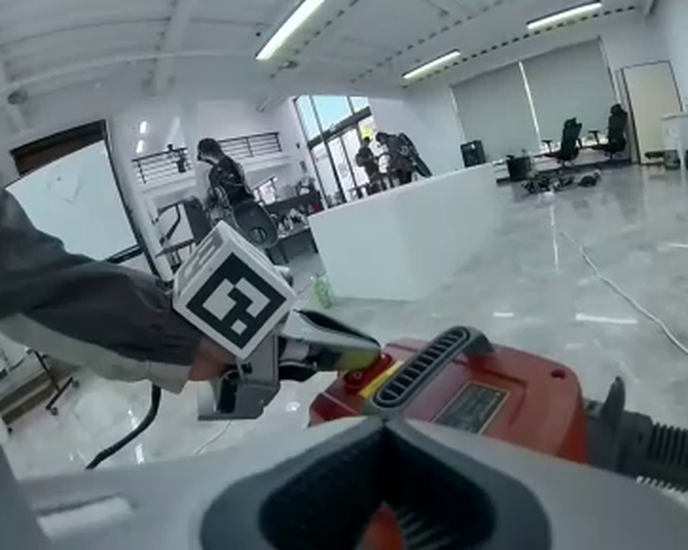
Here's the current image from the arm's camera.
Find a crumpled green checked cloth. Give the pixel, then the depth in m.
Not visible

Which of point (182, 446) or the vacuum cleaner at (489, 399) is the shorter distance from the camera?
The vacuum cleaner at (489, 399)

